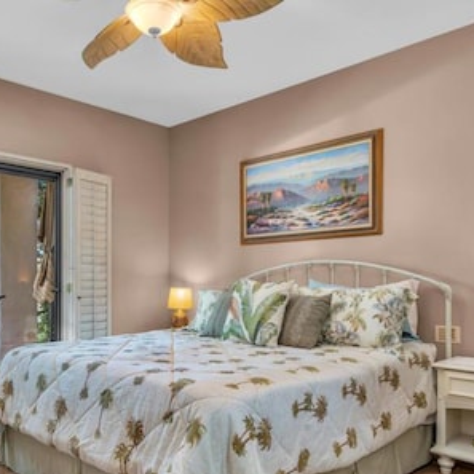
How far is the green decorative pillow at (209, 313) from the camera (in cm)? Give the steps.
Opposite edges: (216, 289), (203, 336)
True size ≈ 34.5 cm
Size in pixels = √((216 - 203)² + (336 - 289)²) = 49 px
Focal length ≈ 510 px
Distance = focal length · true size / size in pixels = 510 · 34.5 / 49 = 359.1 cm
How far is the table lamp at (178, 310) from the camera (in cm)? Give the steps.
Opposite edges: (179, 286), (179, 328)
True size ≈ 38.9 cm
Size in pixels = 328 - 286 = 42 px
Distance = focal length · true size / size in pixels = 510 · 38.9 / 42 = 472.4 cm
